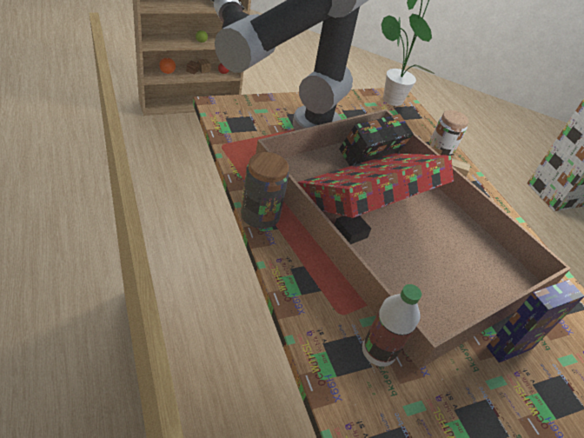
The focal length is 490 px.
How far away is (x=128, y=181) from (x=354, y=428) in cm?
52.5

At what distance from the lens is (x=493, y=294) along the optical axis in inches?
40.37

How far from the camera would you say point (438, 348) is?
0.84m

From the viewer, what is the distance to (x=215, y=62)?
2755 millimetres

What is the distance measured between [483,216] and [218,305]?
3.602 feet

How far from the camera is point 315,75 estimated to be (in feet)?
3.92

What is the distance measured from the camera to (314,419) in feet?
2.59

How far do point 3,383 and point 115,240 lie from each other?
26.38 inches

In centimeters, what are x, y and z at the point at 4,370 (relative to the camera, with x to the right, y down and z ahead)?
(-93.0, 49.1, 159.4)

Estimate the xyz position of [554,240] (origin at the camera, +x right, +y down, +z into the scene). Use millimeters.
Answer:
(1327, 107, 2502)

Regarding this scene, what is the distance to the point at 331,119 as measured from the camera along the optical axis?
1.30 meters

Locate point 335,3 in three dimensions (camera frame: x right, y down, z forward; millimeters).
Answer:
(92, -465, 1064)

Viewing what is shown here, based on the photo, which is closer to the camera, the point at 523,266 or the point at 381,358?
the point at 381,358

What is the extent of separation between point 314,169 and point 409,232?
280mm

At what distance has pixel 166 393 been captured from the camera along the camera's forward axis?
1.778 ft

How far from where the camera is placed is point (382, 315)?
79.7 centimetres

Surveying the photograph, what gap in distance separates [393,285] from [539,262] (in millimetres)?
336

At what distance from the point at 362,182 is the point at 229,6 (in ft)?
1.84

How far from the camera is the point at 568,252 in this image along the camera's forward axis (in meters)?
2.45
